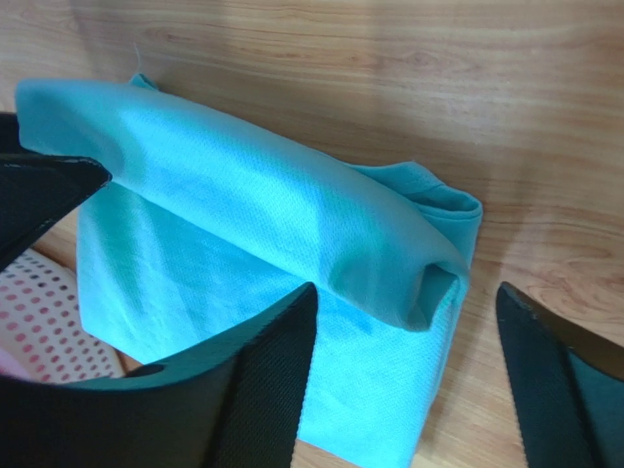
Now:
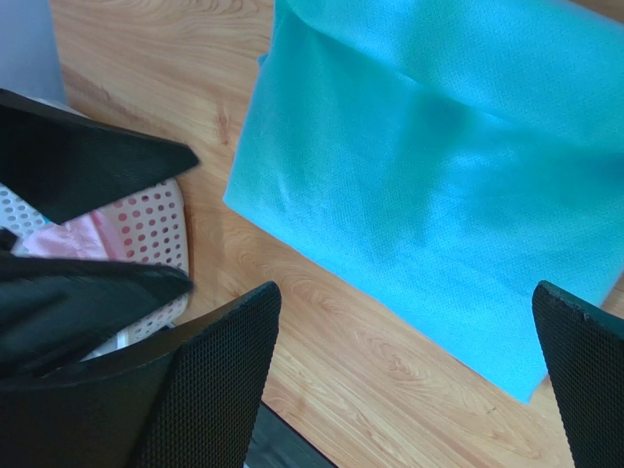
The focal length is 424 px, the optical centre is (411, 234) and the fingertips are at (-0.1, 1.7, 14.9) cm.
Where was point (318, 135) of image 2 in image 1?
[145, 266]
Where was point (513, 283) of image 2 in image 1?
[343, 397]
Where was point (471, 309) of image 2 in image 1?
[317, 421]
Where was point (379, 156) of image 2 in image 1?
[204, 282]
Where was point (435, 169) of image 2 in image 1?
[252, 293]
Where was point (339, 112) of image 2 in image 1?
[158, 241]
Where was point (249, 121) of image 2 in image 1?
[82, 256]
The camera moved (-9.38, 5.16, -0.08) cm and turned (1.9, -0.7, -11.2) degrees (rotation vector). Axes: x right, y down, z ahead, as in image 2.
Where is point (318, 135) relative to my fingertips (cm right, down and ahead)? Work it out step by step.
Same point in image 1: (145, 266)
Lens distortion: small
Without the rotation = (145, 266) rotated by (-1.9, 0.7, 11.2) degrees = (149, 228)
Parallax in x = 149 - 318 = -169 px
Pixels from centre = 149 - 411 = -262 px
Depth = (focal length * move right - pixels from centre * move ahead) / parallax = (424 * (-9.38) - (-262) * (-0.08)) / (-169) = (-3977.12 - 20.96) / (-169) = -3998.08 / (-169) = 23.7 cm
Right of the camera = (x - centre x) * depth / focal length = (318 - 411) * 23.7 / 424 = -5.2 cm
Down from the camera = (y - centre y) * depth / focal length = (135 - 234) * 23.7 / 424 = -5.5 cm
Offset = (right, down, depth) - fingertips = (-5.2, -5.5, 23.7) - (-0.1, 1.7, 14.9) = (-5.1, -7.2, 8.8) cm
Would the fingertips close on that exact spot? no
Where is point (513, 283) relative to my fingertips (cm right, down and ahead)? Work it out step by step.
Same point in image 1: (343, 397)
Lens distortion: small
Without the rotation = (343, 397) rotated by (-1.9, 0.7, 11.2) degrees = (315, 397)
Parallax in x = 315 - 513 = -198 px
Pixels from centre = 315 - 411 = -96 px
Depth = (focal length * move right - pixels from centre * move ahead) / parallax = (424 * (-9.38) - (-96) * (-0.08)) / (-198) = (-3977.12 - 7.68) / (-198) = -3984.8 / (-198) = 20.1 cm
Right of the camera = (x - centre x) * depth / focal length = (513 - 411) * 20.1 / 424 = 4.8 cm
Down from the camera = (y - centre y) * depth / focal length = (283 - 234) * 20.1 / 424 = 2.3 cm
Offset = (right, down, depth) - fingertips = (4.8, 2.3, 20.1) - (-0.1, 1.7, 14.9) = (4.9, 0.6, 5.2) cm
Would the fingertips close on that exact spot? no
